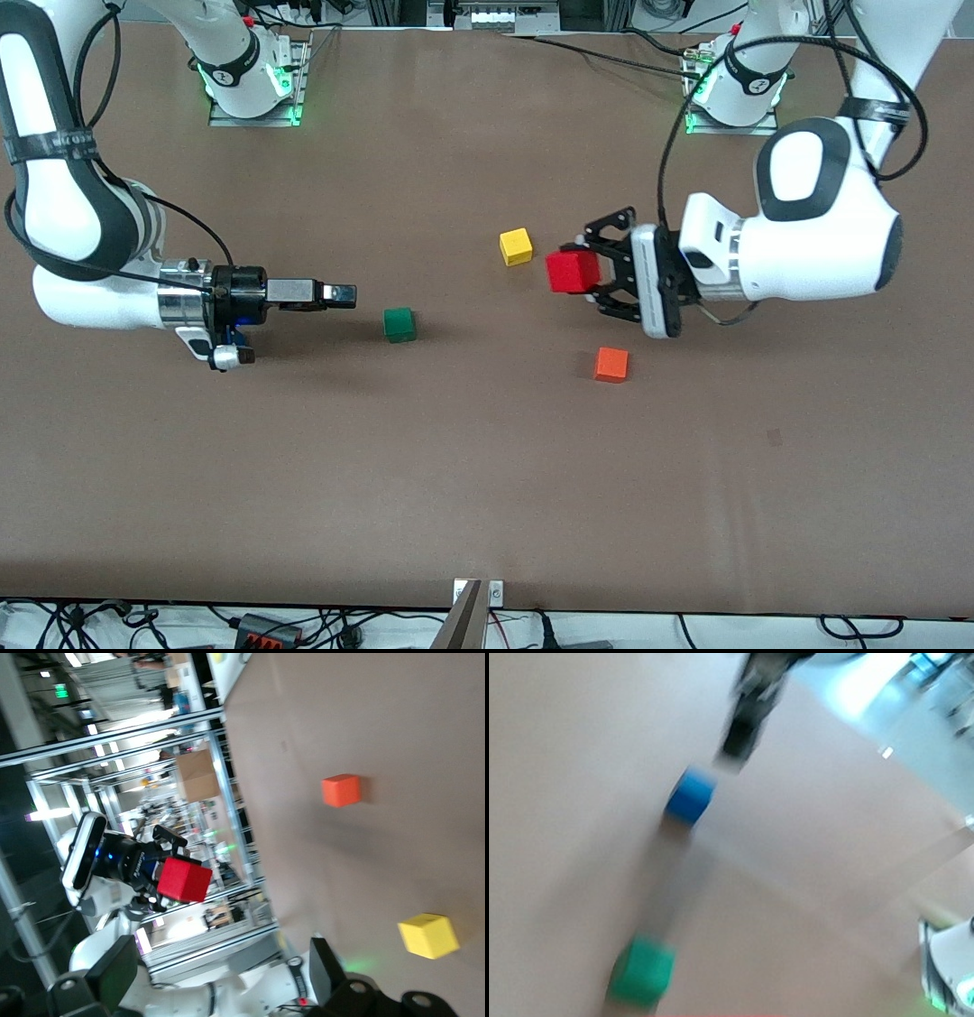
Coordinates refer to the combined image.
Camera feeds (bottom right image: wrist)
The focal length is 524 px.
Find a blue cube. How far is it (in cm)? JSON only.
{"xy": [690, 796], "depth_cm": 75.7}
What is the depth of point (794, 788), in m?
1.043
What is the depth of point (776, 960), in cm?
72.9
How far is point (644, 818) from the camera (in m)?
0.744
